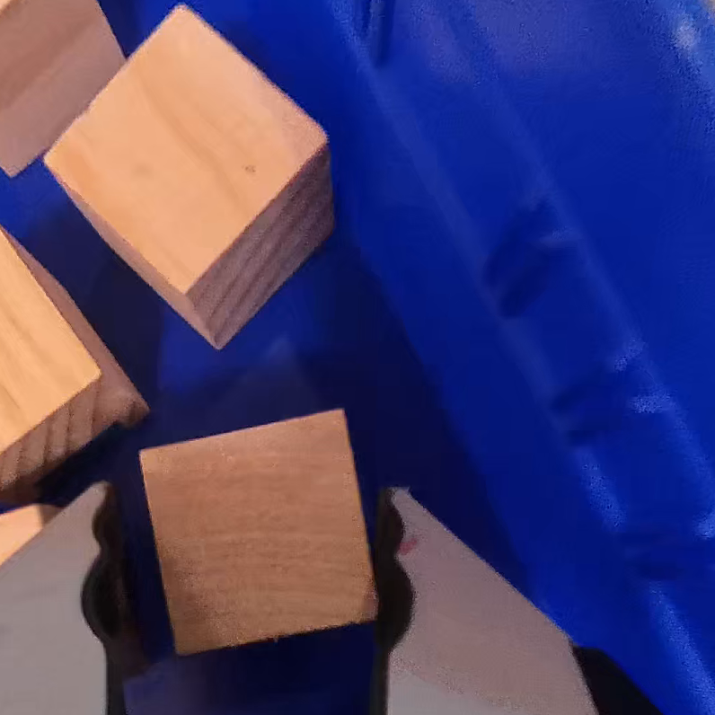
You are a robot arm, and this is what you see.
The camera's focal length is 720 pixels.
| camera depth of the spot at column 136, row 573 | 6.2 in |
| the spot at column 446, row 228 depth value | 5.4 in |
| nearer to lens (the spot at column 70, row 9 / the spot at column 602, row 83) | the spot at column 602, row 83 |
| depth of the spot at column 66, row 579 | 3.7 in |
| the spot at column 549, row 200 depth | 4.2 in |
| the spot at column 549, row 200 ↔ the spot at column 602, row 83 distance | 0.7 in |
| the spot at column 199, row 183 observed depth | 5.7 in |
